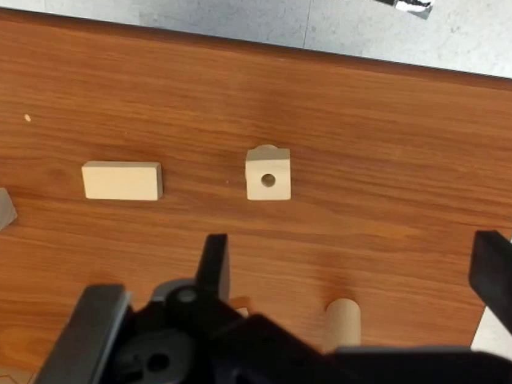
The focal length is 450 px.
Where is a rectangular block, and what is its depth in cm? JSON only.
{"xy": [117, 180], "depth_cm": 35.8}
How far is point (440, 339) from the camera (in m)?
0.419
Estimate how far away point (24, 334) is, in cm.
44.3
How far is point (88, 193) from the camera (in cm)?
36.5
